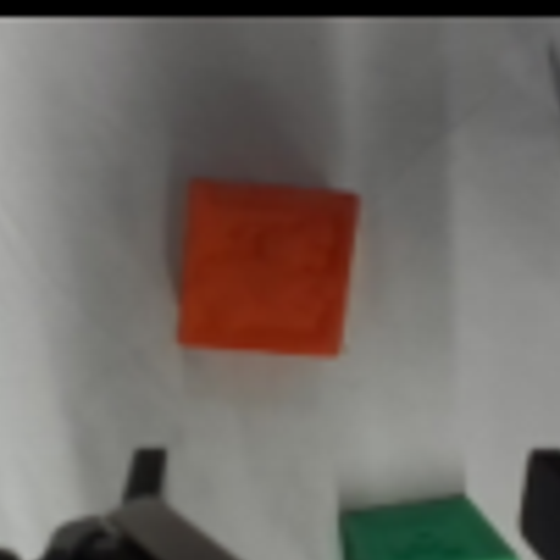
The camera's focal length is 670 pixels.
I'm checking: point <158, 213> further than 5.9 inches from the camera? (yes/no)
yes
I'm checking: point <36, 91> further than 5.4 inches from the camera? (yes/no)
yes
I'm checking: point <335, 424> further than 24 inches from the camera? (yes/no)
no
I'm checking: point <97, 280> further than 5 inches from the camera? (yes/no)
yes
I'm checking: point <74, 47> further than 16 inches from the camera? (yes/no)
no
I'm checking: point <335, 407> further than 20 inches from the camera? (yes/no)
no
